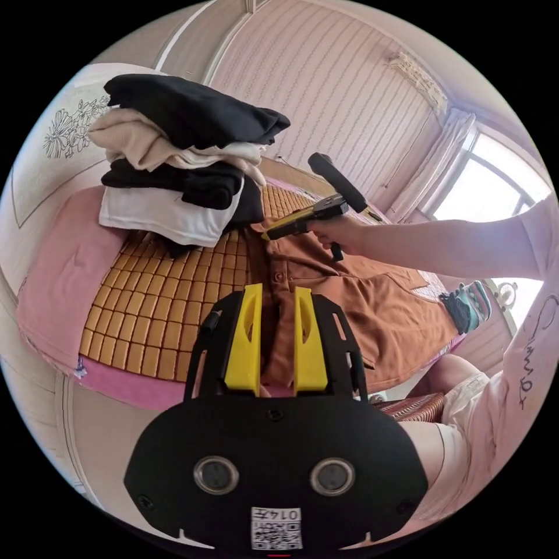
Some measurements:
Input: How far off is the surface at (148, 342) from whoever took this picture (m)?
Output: 0.190 meters
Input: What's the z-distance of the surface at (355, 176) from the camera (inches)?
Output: 74.7 inches
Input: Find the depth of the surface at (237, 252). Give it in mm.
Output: 375 millimeters
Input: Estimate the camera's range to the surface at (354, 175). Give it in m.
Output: 1.885 meters
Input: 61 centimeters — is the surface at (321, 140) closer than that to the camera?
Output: No
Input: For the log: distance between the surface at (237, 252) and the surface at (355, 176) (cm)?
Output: 242.4 centimeters
